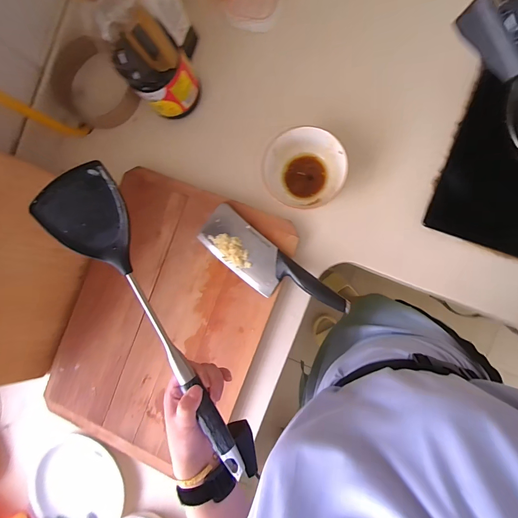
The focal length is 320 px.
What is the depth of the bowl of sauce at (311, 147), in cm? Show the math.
Edge pixels: (261, 167), (348, 167)
True size: about 14.2 cm
Apparent size = 348 - 261 = 87 px
Distance = focal length * true size / apparent size = 320 * 14.2 / 87 = 52.2 cm
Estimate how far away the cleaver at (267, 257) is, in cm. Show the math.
Edge pixels: (215, 209), (345, 313)
True size: about 27.3 cm
Apparent size = sqrt((345 - 215)^2 + (313 - 209)^2) = 166 px
Distance = focal length * true size / apparent size = 320 * 27.3 / 166 = 52.6 cm
